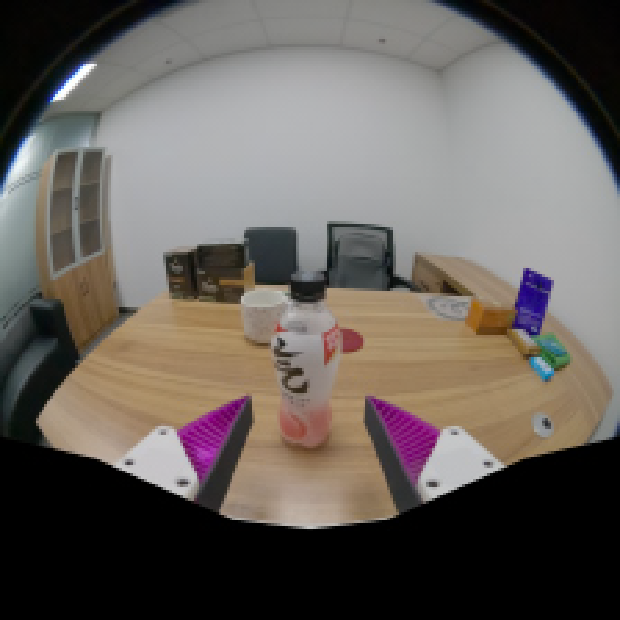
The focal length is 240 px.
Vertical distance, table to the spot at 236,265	4.3 inches
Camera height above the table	10.7 inches
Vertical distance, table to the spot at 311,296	7.8 inches
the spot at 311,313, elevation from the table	7.2 inches
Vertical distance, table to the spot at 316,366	5.6 inches
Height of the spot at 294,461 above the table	0.0 inches
